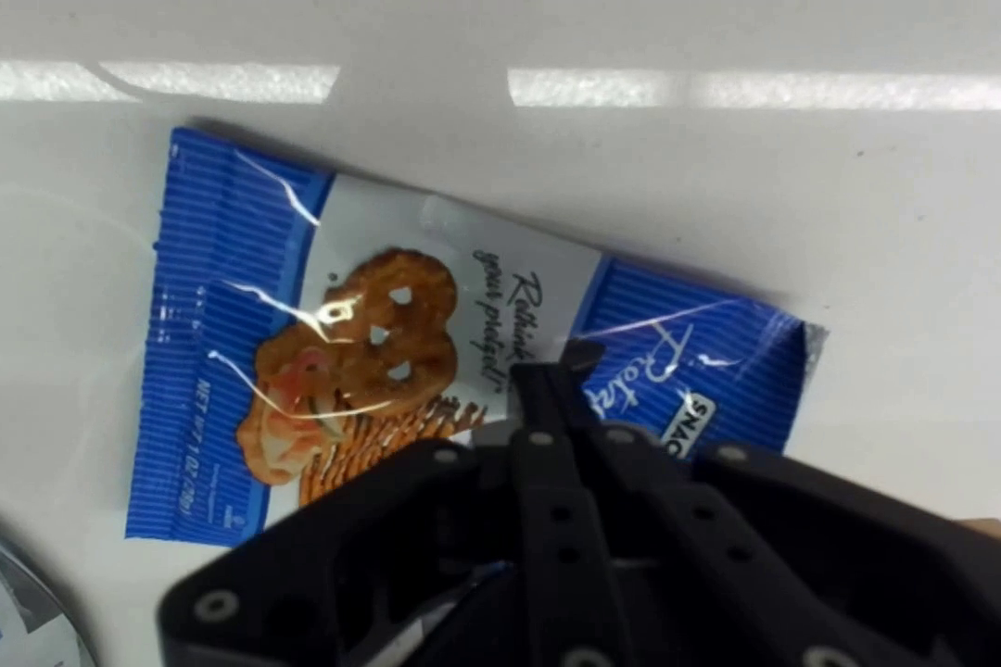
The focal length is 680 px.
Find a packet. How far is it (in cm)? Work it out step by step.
Position in the image: (358, 297)
Edge pixels: (149, 332), (798, 399)
Span in the image = sqrt((798 - 149)**2 + (399 - 332)**2) = 652 px
True span ~ 17.9 cm
Depth = focal length * true span / span in the image = 680 * 17.9 / 652 = 18.7 cm
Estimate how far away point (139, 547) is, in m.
0.224
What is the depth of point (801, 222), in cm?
18.4
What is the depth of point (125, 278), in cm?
18.1
